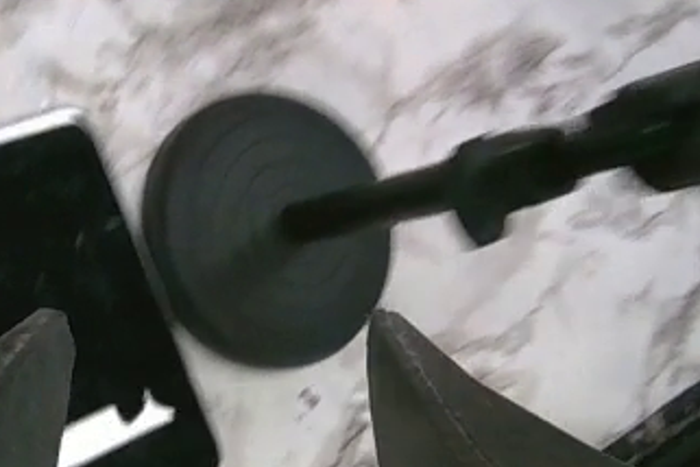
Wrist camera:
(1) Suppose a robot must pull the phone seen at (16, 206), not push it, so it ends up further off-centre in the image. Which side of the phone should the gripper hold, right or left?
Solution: Left
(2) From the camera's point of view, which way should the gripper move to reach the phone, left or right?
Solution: Left
